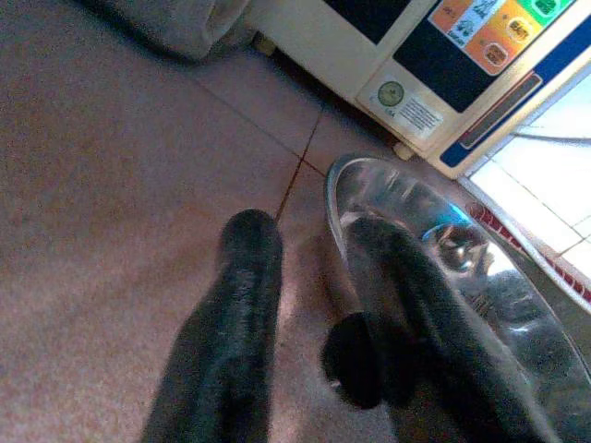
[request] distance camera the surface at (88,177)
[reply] 0.119 metres
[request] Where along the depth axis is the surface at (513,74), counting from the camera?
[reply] 0.261 metres
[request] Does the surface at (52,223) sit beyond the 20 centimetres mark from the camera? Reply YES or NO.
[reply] NO
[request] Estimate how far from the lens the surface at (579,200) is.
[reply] 0.470 metres
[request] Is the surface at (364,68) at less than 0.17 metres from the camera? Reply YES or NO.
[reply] NO
